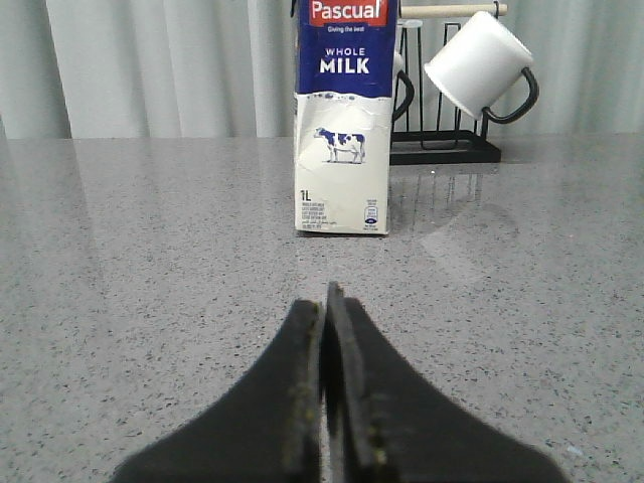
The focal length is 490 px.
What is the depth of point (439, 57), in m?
0.561
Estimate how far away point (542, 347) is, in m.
0.262
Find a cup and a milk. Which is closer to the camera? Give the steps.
Cup: pixel (484, 59), depth ≈ 52.8 cm
Milk: pixel (345, 35), depth ≈ 34.6 cm
Comparison: 34.6 < 52.8
Answer: milk
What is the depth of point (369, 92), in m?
0.355
